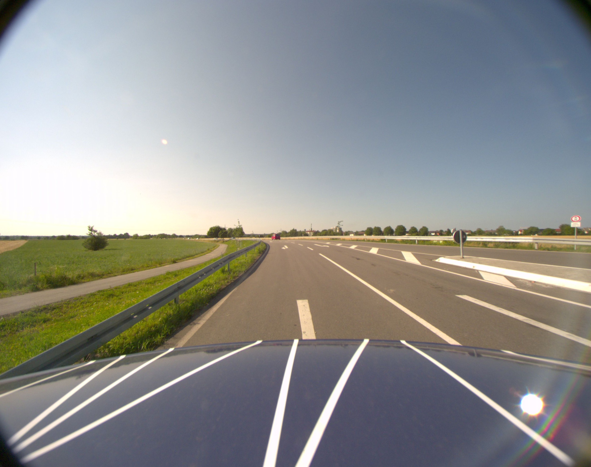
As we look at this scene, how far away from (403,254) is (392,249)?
3690mm

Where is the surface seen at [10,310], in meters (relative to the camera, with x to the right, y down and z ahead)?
(-9.43, 2.47, 6.84)

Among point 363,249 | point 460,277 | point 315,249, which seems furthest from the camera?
point 315,249

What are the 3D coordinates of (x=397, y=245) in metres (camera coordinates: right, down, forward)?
(9.82, 0.92, 20.14)

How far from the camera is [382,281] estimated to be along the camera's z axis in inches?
265

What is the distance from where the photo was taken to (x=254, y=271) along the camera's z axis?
9434 millimetres

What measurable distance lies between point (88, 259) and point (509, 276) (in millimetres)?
36601

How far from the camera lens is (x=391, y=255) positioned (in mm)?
12705

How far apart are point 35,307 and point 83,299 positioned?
1167 millimetres

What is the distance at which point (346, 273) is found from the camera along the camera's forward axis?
805cm

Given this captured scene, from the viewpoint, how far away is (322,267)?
9.74m

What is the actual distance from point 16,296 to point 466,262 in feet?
63.0

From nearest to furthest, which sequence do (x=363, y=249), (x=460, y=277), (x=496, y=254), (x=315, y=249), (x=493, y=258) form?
(x=460, y=277)
(x=493, y=258)
(x=496, y=254)
(x=363, y=249)
(x=315, y=249)

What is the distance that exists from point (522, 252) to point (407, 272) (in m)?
9.73

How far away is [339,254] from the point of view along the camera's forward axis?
14.5 metres

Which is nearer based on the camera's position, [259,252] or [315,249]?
[259,252]

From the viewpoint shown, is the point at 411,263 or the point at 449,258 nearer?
the point at 411,263

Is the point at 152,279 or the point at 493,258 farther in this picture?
the point at 152,279

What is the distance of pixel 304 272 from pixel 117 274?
14.7m

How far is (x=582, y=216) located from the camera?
18728mm

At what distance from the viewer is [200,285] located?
561 centimetres

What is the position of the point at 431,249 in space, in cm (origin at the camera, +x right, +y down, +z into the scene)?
(1002, 102, 1543)

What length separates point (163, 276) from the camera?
13362 mm
